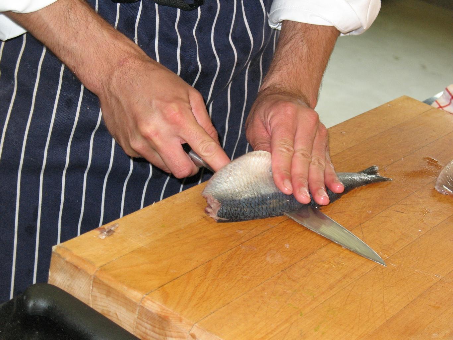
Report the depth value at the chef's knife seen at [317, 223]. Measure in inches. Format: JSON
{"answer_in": 26.6}

